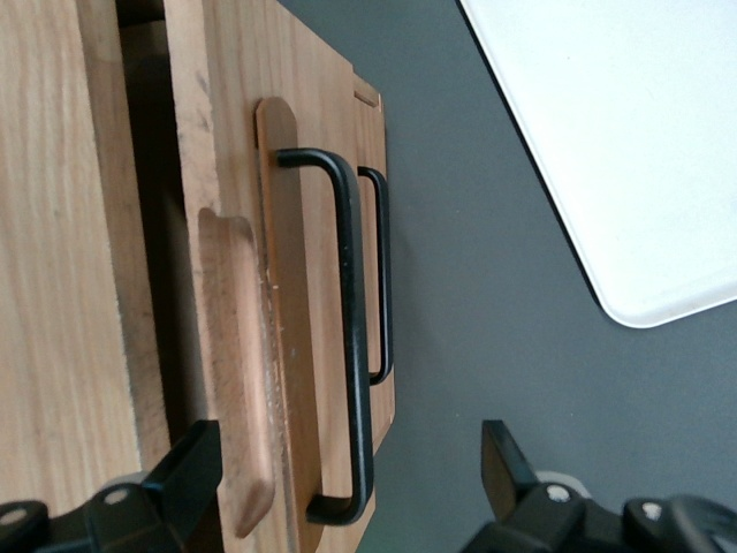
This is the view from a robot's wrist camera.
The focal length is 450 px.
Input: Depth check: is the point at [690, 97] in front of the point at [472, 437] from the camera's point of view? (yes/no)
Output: Yes.
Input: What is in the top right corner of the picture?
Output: A flat white panel with rounded corners
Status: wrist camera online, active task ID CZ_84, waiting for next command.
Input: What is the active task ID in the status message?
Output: CZ_84
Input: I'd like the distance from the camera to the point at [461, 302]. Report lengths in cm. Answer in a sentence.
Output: That's 45.5 centimeters.
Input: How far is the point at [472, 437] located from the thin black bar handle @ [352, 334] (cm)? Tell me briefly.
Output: Roughly 33.7 centimeters in a straight line.
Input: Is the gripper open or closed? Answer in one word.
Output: Open
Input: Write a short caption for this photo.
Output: A robot gripper faces light wooden furniture with black handles, near a white panel on a grey surface.
